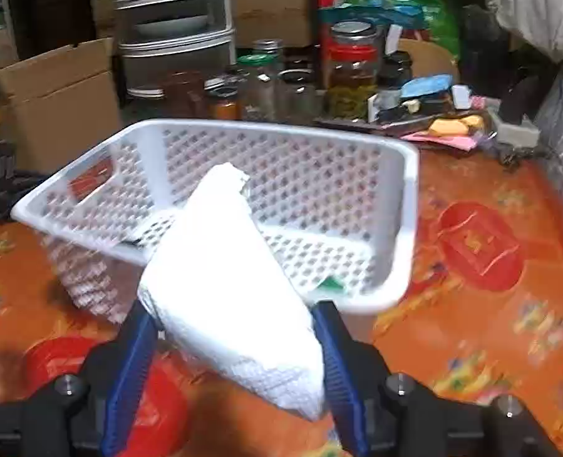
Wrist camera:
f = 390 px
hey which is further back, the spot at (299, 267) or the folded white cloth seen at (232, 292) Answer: the spot at (299, 267)
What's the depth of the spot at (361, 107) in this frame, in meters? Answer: roughly 0.650 meters
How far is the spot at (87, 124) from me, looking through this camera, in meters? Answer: roughly 0.608 meters
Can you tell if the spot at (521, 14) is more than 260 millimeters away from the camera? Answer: yes
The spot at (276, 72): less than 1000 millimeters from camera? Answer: yes
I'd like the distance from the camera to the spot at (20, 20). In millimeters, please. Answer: roughly 789 millimeters
